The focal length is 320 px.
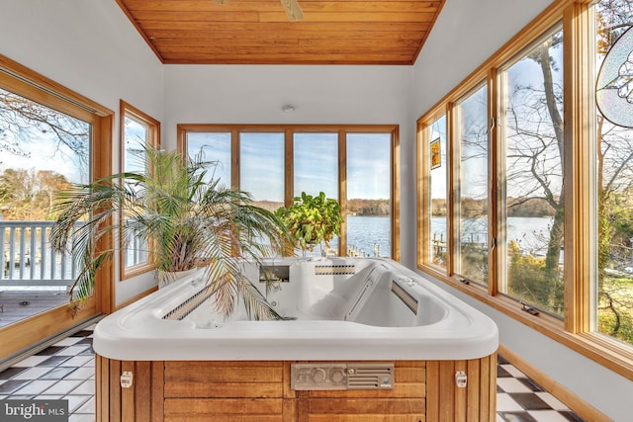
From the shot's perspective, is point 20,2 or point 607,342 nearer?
point 607,342

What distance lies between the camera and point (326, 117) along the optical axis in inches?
156

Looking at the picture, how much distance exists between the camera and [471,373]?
966mm

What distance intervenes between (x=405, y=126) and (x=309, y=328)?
11.5 feet

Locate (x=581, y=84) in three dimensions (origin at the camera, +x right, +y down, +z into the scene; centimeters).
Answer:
(129, -62, 155)

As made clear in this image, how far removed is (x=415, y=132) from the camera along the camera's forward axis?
3.82 metres

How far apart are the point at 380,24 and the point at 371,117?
3.30ft

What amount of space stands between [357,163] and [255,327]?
10.8 feet

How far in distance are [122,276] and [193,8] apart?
2713mm

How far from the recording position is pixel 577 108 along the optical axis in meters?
1.57

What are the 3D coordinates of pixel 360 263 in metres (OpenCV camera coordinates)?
(0.36, 0.43, 2.62)

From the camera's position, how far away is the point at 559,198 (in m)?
1.71

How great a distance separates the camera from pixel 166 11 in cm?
319

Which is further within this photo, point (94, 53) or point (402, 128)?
point (402, 128)

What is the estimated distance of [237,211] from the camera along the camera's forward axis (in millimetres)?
1804

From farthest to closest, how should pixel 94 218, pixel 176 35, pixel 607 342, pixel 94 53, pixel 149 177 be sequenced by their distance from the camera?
pixel 176 35, pixel 94 53, pixel 149 177, pixel 94 218, pixel 607 342

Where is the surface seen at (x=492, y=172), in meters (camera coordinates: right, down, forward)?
(1.26, -0.28, 2.28)

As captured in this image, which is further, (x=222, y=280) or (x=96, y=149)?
(x=96, y=149)

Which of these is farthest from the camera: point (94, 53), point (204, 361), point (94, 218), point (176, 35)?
point (176, 35)

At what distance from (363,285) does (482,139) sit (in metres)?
1.47

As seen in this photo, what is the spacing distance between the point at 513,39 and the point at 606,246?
134 centimetres

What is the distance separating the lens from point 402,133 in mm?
3996

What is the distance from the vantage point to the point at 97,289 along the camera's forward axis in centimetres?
280
